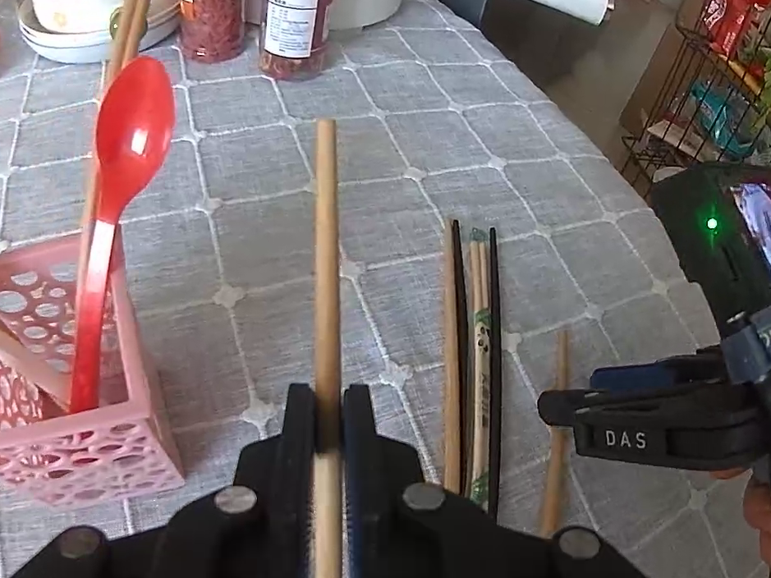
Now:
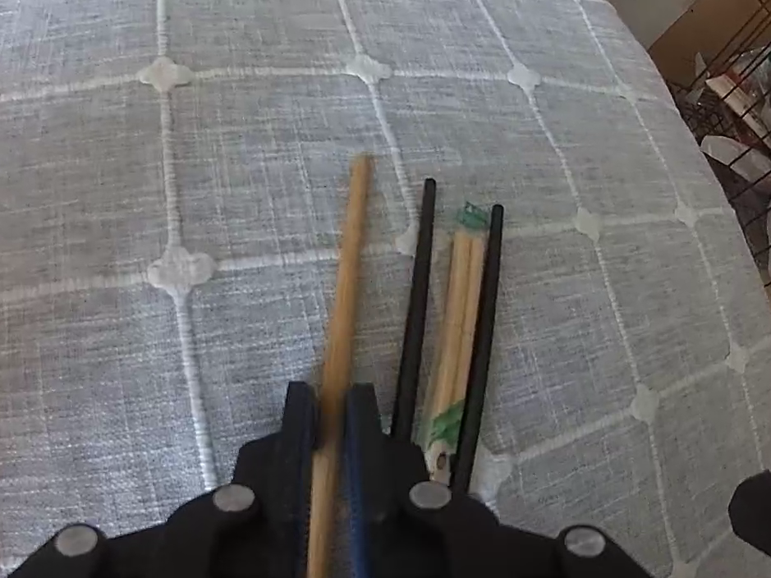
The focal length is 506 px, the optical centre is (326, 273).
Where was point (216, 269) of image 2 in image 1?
[367, 267]
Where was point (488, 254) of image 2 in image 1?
[489, 249]
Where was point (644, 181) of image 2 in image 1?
[578, 204]
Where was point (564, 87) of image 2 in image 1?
[522, 163]
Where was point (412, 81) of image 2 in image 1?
[437, 177]
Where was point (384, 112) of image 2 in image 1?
[427, 194]
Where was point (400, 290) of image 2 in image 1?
[450, 269]
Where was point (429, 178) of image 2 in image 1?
[454, 220]
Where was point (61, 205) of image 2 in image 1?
[286, 248]
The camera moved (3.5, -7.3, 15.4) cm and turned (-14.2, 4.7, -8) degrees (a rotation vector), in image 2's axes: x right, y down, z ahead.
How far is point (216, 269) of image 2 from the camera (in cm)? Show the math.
Match in image 1: (367, 267)
Lens distortion: small
Corrected for the turn = (367, 267) rotated by (14.2, -4.7, 8) degrees = (335, 142)
Parallax in y = 142 - 269 = -127 px
Pixels from centre = 142 - 273 = -131 px
Depth = (focal length * move down - pixels from centre * move ahead) / parallax = (506 * (-7.3) - (-131) * 15.4) / (-127) = (-3693.8 - (-2017.4)) / (-127) = -1676.4 / (-127) = 13.2 cm
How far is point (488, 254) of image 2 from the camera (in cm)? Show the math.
Match in image 1: (489, 249)
Lens distortion: small
Corrected for the turn = (489, 249) rotated by (14.2, -4.7, 8) degrees = (460, 143)
Parallax in y = 143 - 254 = -111 px
Pixels from centre = 143 - 273 = -130 px
Depth = (focal length * move down - pixels from centre * move ahead) / parallax = (506 * (-7.3) - (-130) * 15.4) / (-111) = (-3693.8 - (-2002)) / (-111) = -1691.8 / (-111) = 15.2 cm
